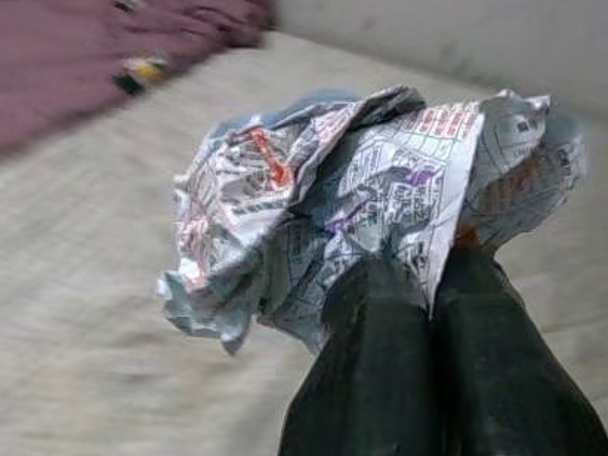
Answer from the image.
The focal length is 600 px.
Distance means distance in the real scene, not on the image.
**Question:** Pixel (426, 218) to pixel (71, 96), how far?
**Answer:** approx 937 mm

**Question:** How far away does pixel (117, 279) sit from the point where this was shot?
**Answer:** Roughly 648 mm.

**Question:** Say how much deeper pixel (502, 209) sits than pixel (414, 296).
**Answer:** 33 mm farther.

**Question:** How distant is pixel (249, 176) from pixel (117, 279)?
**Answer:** Approximately 560 mm.

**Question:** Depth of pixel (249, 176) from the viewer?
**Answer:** I'd estimate 122 mm.

